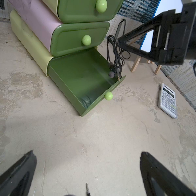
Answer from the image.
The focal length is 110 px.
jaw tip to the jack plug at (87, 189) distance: 16 cm.
